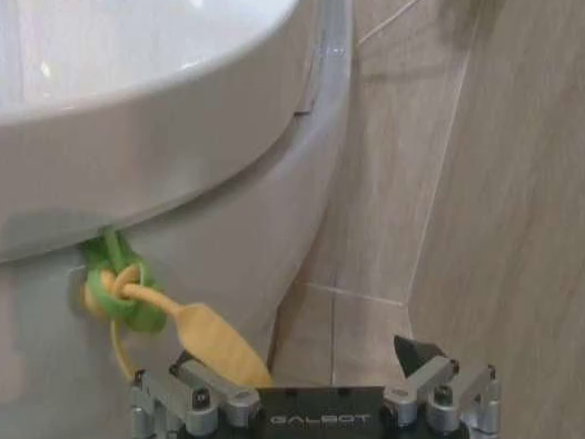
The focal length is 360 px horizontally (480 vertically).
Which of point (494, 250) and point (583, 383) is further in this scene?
point (494, 250)

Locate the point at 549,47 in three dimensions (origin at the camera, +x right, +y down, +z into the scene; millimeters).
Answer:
(357, -179, 498)

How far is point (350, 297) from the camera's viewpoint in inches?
31.63

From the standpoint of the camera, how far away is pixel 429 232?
0.745 m

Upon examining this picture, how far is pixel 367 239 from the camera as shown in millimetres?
769

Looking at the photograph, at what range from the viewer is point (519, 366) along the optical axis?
46.5 centimetres

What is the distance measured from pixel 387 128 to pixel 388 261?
21.3cm

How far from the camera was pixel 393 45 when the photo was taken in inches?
27.18

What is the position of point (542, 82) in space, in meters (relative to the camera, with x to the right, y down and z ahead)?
(0.353, -0.145, 0.507)

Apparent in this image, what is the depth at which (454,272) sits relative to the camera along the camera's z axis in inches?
27.32

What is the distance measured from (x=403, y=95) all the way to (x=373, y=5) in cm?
13.8

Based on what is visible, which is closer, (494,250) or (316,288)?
(494,250)

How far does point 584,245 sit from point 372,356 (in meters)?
0.412

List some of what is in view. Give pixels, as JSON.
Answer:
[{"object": "green-yellow strap", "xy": [148, 312]}]

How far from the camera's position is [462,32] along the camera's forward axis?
0.665m

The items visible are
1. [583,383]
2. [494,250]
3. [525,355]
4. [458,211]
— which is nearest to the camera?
[583,383]

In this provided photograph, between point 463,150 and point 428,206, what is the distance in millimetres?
103

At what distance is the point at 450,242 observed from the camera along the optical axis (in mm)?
724
